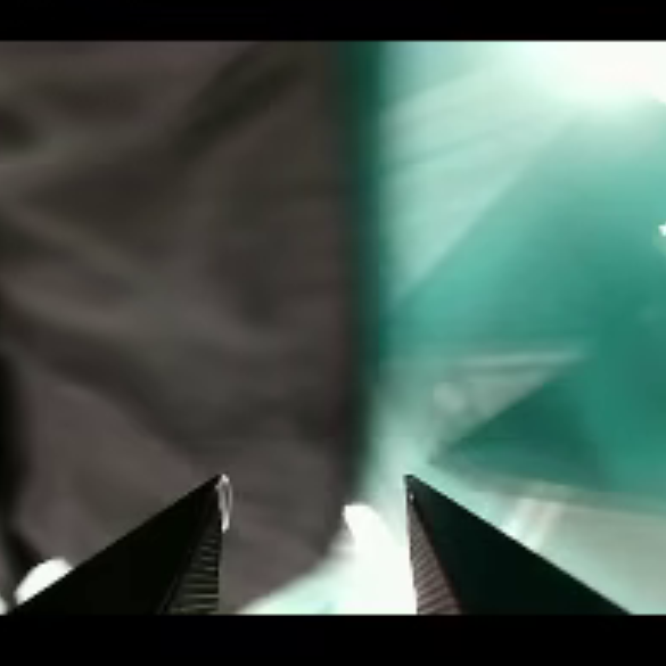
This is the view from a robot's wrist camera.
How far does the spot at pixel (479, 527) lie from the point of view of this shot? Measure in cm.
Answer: 13.5 centimetres.
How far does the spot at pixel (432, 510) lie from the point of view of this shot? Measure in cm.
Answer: 14.4 centimetres.
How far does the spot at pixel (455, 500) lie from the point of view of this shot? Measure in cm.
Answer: 16.2 centimetres.
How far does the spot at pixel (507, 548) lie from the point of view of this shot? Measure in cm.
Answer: 12.6 centimetres.
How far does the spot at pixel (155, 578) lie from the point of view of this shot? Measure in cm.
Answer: 11.6 centimetres.
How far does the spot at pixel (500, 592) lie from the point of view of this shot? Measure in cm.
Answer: 11.2 centimetres.
